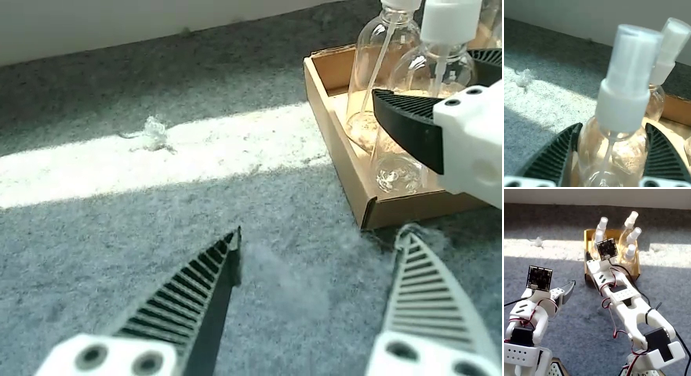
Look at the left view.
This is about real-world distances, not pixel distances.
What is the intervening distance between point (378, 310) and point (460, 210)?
93 mm

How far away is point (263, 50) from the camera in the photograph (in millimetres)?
378

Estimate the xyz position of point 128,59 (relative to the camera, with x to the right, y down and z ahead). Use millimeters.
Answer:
(-136, -144, 397)

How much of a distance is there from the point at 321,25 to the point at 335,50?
0.345 ft

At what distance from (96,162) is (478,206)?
0.30 metres

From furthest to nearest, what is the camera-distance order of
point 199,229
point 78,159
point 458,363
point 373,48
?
point 78,159 → point 199,229 → point 373,48 → point 458,363

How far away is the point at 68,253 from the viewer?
0.27 m

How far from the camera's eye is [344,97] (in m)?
0.32

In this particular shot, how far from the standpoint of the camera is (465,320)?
7.8cm

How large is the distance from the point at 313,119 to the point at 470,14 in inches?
6.57

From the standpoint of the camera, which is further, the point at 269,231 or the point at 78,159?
the point at 78,159

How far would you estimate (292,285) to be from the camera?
0.763 ft

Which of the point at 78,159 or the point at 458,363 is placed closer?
the point at 458,363

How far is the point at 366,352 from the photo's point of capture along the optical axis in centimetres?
20.6

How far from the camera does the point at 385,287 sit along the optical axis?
0.737 feet

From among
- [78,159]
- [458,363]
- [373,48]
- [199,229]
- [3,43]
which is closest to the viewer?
[458,363]

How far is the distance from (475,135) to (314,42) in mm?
285

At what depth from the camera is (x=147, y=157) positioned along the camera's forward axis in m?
0.31

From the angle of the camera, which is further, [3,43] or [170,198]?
[3,43]

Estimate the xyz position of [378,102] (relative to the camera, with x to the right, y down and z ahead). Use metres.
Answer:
(0.065, -0.044, 0.181)

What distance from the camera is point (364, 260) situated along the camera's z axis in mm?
236

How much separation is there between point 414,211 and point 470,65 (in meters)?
0.10

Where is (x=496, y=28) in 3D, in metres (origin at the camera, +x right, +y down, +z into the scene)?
(0.163, -0.106, 0.233)
